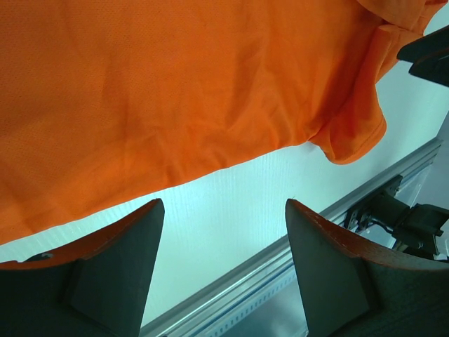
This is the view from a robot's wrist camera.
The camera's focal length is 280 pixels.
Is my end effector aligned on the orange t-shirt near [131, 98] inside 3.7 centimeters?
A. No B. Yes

A

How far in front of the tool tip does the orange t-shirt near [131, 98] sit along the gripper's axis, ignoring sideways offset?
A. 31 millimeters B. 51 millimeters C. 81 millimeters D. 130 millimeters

C

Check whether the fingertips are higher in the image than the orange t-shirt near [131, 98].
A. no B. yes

A

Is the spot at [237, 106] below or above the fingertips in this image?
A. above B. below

A

